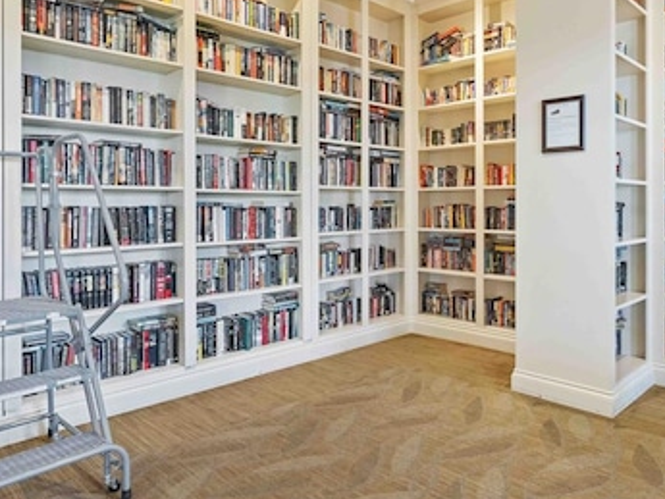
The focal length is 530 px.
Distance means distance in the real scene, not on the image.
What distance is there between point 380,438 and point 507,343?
184 centimetres

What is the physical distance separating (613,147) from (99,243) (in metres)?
2.96

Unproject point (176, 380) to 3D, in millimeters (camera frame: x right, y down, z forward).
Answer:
(-930, 779, 3442)

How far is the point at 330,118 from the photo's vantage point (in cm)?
420

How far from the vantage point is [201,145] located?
372cm

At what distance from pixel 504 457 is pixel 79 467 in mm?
1920

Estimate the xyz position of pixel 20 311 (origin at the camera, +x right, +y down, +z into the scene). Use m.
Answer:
(-1.20, 0.23, 2.23)

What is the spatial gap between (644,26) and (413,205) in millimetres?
2308

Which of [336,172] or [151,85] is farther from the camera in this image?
[336,172]

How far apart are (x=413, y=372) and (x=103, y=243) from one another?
7.05 feet

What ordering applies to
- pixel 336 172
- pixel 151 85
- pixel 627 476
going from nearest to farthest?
1. pixel 627 476
2. pixel 151 85
3. pixel 336 172

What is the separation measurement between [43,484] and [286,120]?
2.60 m

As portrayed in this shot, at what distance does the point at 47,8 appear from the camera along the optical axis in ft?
9.52

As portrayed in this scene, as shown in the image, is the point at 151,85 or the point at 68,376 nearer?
the point at 68,376

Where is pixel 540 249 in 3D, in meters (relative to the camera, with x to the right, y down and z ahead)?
(1.29, -0.01, 3.18)

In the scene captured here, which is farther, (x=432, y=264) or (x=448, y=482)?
(x=432, y=264)

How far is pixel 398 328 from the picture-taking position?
189 inches

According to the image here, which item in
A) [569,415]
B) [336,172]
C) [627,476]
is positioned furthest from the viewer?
[336,172]

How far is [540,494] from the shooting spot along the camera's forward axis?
218 centimetres

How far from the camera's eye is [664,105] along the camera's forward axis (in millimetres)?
3214

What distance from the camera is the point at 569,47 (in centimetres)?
291

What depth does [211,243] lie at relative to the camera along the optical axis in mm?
3604

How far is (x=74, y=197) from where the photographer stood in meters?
3.24
